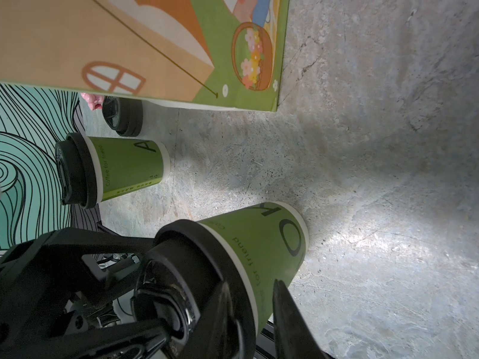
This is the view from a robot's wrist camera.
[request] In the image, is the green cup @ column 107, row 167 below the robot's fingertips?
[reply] No.
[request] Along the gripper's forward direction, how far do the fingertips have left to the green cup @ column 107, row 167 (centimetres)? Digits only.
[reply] 16.1
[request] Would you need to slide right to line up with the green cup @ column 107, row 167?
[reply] No.
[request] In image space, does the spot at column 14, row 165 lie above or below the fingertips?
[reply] Above.
